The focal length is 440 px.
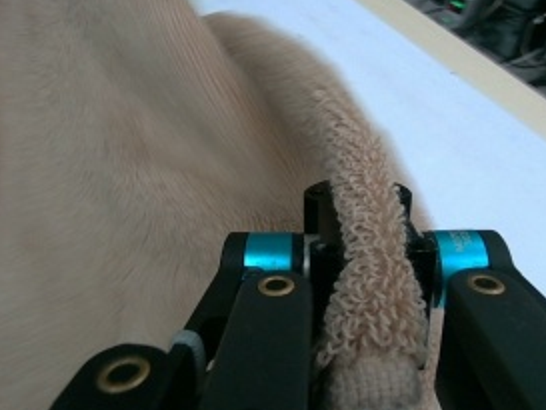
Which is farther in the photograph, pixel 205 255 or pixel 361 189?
pixel 205 255

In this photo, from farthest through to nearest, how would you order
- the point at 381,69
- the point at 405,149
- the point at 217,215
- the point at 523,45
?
the point at 523,45, the point at 381,69, the point at 405,149, the point at 217,215

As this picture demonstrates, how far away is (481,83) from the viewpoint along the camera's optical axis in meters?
0.386

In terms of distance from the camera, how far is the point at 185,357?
0.062 meters

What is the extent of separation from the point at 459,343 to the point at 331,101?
7.6 centimetres

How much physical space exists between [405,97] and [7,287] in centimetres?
31.5

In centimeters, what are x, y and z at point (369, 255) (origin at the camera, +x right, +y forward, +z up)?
(1.9, 8.3, -1.0)

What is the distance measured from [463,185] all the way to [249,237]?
0.855ft

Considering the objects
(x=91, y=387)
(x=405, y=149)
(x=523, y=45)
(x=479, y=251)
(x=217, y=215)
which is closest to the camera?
(x=91, y=387)

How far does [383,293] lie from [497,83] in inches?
15.22

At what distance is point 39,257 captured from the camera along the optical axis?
0.803 feet

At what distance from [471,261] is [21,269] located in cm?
24.0

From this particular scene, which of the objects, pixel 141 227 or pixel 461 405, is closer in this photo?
pixel 461 405

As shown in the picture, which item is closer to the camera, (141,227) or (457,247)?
(457,247)

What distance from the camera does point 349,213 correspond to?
0.091 m

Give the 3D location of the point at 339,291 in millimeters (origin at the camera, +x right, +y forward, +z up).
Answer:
(13, 81, -16)

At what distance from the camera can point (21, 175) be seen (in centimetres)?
25.8

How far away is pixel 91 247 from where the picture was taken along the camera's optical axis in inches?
9.17

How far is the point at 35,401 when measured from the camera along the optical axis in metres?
0.213

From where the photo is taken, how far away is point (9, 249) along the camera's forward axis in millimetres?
252

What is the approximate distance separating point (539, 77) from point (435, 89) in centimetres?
134.9

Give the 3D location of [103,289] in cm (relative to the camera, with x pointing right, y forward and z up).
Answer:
(-8.5, 22.6, -4.2)

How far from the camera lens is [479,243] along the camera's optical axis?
83mm
